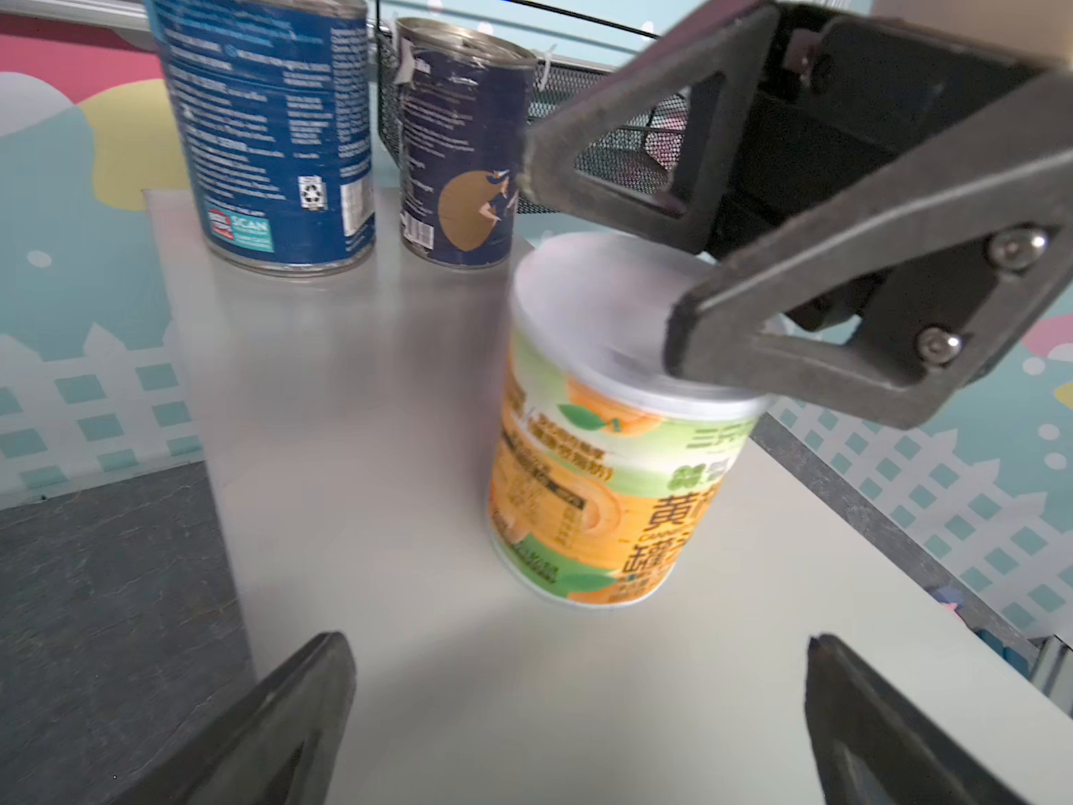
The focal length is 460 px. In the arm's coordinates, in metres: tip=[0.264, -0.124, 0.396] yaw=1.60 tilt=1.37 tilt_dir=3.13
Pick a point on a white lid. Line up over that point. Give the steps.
White lid: pixel (600, 285)
Spot straight below the gripper: (539, 739)
Offset right in the image: about -0.002 m
Offset up in the image: about 0.067 m
Image right, in the arm's axes = (cos(yaw), sin(yaw)) = (cos(1.60), sin(1.60)) = (-0.029, 1.000)
Image up, in the arm's axes = (-sin(yaw), cos(yaw)) = (-1.000, -0.029)
Move = offset right * image right + offset up * image up = -0.002 * (-0.029, 1.000) + 0.067 * (-1.000, -0.029) = (-0.067, -0.004) m
Goal = tip + move = (0.264, -0.124) + (-0.067, -0.004) = (0.197, -0.128) m
Length of the move = sqrt((-0.067)^2 + (-0.004)^2) = 0.067 m
Lined up before moving (within 0.02 m)? 0.067 >= 0.02, so no
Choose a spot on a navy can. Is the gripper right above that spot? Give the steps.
Navy can: pixel (266, 67)
Spot straight below the gripper: (539, 739)
Offset right in the image: about -0.137 m
Offset up in the image: about 0.180 m
Image right, in the arm's axes = (cos(yaw), sin(yaw)) = (cos(1.60), sin(1.60)) = (-0.029, 1.000)
Image up, in the arm's axes = (-sin(yaw), cos(yaw)) = (-1.000, -0.029)
Move = offset right * image right + offset up * image up = -0.137 * (-0.029, 1.000) + 0.180 * (-1.000, -0.029) = (-0.176, -0.142) m
Goal = tip + move = (0.264, -0.124) + (-0.176, -0.142) = (0.088, -0.266) m
Length of the move = sqrt((-0.176)^2 + (-0.142)^2) = 0.226 m
Lined up (within 0.02 m)? 0.226 >= 0.02, so no
